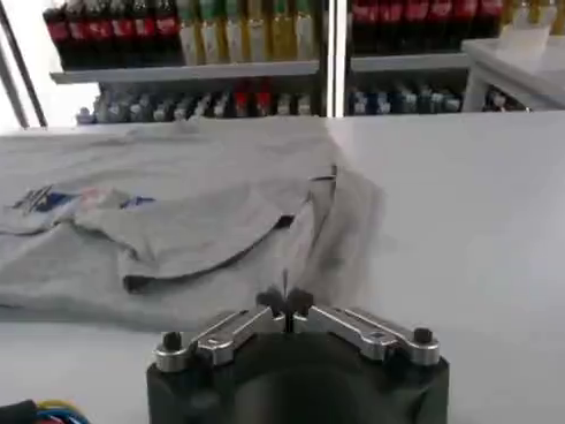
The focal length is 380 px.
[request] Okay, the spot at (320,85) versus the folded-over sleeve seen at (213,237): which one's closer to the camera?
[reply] folded-over sleeve seen at (213,237)
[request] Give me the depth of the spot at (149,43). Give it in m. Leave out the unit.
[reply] 1.210
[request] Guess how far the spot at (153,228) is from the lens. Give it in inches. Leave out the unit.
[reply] 11.6
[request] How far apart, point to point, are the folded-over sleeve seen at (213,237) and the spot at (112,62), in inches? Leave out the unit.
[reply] 47.3
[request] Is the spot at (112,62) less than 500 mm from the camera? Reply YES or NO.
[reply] NO.
